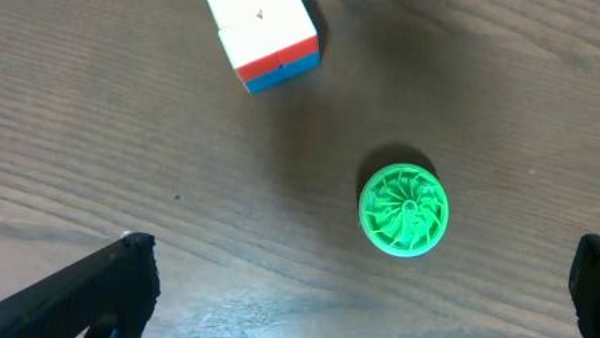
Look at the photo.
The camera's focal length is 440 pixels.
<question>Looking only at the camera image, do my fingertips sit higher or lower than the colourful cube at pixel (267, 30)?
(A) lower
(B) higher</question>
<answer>A</answer>
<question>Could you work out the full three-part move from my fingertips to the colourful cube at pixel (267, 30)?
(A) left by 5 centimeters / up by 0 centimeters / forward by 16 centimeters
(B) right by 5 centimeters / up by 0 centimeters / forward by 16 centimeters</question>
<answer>A</answer>
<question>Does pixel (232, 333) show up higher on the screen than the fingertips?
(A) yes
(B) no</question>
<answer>B</answer>
